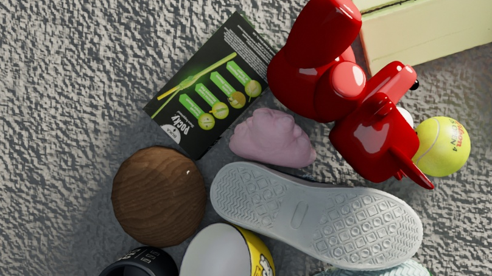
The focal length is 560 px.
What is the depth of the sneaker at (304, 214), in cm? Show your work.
Edge pixels: (209, 194), (422, 241)
Physical size across the line of sight ≈ 23.7 cm
Size in pixels = √((422 − 209)² + (241 − 194)²) = 218 px
Distance = focal length × physical size ÷ size in pixels = 560 × 23.7 ÷ 218 = 60.9 cm
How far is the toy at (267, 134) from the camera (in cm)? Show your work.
Edge pixels: (229, 138), (316, 157)
Physical size across the line of sight ≈ 9.5 cm
Size in pixels = √((316 − 229)² + (157 − 138)²) = 89 px
Distance = focal length × physical size ÷ size in pixels = 560 × 9.5 ÷ 89 = 59.8 cm
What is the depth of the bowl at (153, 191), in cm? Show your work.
Edge pixels: (159, 145), (159, 247)
Physical size across the line of sight ≈ 11.3 cm
Size in pixels = 247 − 145 = 102 px
Distance = focal length × physical size ÷ size in pixels = 560 × 11.3 ÷ 102 = 62.0 cm
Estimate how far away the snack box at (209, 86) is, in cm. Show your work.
Edge pixels: (263, 37), (169, 136)
Physical size across the line of sight ≈ 15.1 cm
Size in pixels = √((263 − 169)² + (136 − 37)²) = 137 px
Distance = focal length × physical size ÷ size in pixels = 560 × 15.1 ÷ 137 = 61.7 cm
